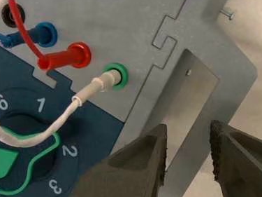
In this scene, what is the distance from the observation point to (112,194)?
75 millimetres

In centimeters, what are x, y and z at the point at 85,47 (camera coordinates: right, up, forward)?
(-2.2, 2.6, 15.4)

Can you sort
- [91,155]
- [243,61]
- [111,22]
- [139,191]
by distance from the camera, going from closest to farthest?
[139,191], [243,61], [111,22], [91,155]

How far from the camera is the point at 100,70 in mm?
158

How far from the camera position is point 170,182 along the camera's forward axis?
0.156 m

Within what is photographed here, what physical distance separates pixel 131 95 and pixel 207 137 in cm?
4.4

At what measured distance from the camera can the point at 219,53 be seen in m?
0.131

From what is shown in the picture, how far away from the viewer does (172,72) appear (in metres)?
0.143

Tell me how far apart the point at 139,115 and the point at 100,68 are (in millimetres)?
32

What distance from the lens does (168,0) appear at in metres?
0.135

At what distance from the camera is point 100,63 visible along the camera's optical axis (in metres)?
0.156

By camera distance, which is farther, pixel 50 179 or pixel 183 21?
pixel 50 179

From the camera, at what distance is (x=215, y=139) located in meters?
0.122

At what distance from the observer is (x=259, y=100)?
20.7cm

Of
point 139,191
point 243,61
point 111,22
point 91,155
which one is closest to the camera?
point 139,191

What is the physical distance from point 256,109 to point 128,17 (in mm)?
124

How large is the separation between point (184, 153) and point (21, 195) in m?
0.115

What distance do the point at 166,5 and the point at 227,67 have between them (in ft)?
0.134

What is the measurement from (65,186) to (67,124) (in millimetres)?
41

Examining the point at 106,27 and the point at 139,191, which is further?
the point at 106,27

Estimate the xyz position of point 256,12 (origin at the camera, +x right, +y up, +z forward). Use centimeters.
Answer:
(8.7, 5.9, 19.2)

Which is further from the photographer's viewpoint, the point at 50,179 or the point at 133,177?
the point at 50,179

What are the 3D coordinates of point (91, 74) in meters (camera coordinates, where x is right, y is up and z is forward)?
(-0.020, 0.013, 0.160)
